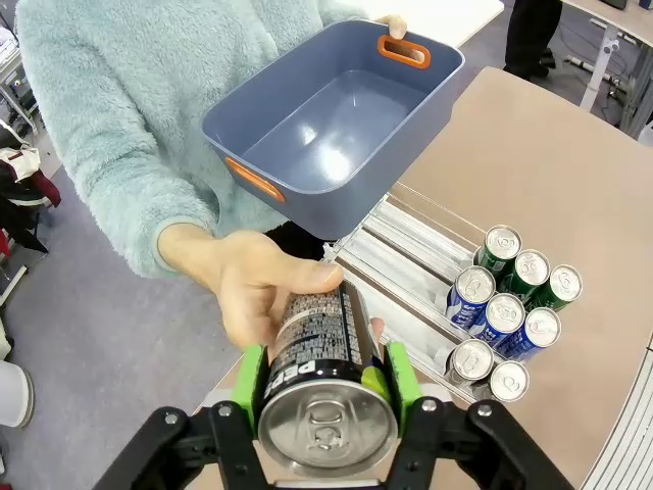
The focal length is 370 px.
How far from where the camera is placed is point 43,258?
77.06 inches

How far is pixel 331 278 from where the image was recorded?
0.197 metres

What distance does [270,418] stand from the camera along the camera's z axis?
11.0 centimetres

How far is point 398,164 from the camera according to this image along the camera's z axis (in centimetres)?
38.2

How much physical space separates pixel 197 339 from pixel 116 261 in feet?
2.417

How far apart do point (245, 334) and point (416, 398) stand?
0.142m

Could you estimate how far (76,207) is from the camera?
2.115m

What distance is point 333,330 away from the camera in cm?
14.4

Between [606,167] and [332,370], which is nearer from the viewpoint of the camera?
[332,370]

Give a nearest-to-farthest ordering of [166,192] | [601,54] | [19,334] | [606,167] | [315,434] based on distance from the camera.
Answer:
1. [315,434]
2. [166,192]
3. [606,167]
4. [601,54]
5. [19,334]

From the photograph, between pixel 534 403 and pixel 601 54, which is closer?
pixel 534 403

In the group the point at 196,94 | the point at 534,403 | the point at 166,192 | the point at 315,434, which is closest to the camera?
the point at 315,434

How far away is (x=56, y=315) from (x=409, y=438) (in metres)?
2.346

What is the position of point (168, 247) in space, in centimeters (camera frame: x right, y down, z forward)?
(-13.8, 0.0, 29.6)

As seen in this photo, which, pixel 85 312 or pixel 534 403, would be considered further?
pixel 85 312

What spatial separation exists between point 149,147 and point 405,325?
1.472 feet

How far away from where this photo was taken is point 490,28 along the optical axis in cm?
236.1

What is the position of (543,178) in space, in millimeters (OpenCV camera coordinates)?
(435, -140, 649)

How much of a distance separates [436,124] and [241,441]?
15.94 inches

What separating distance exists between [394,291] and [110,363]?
1623 mm

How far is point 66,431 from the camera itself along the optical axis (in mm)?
1398

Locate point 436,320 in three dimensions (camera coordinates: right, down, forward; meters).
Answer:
(0.171, 0.116, 0.562)

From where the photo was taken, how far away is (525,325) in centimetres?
40.2
